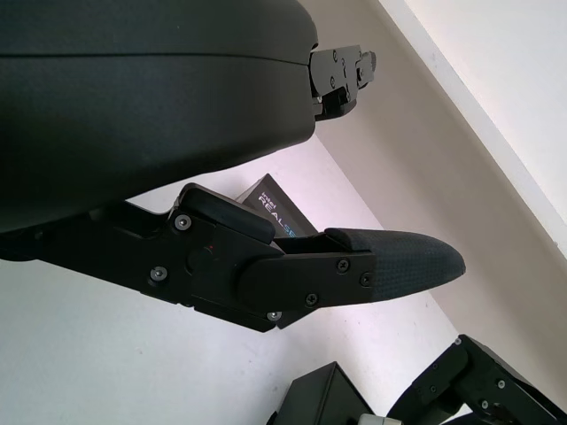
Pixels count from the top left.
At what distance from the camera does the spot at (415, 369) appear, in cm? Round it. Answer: Roughly 35 cm from the viewpoint.
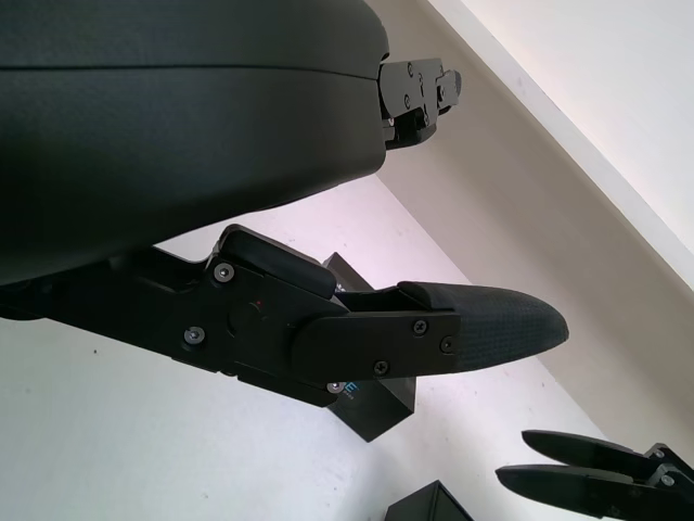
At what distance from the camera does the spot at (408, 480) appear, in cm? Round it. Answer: Roughly 24 cm from the viewpoint.
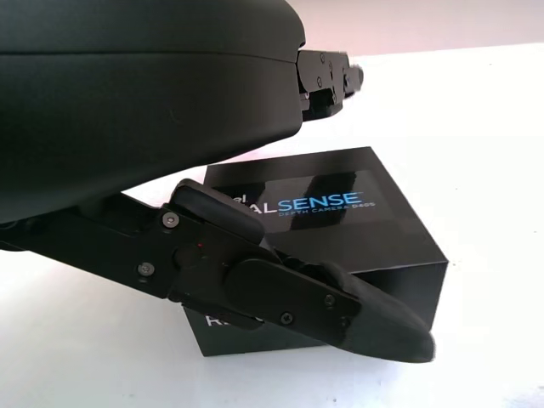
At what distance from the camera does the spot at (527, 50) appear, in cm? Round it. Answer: Roughly 38 cm from the viewpoint.
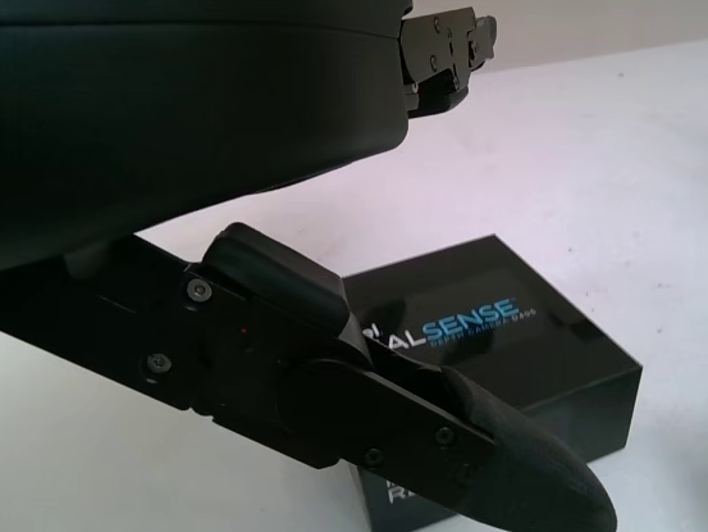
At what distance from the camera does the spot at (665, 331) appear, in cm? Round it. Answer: Roughly 19 cm from the viewpoint.
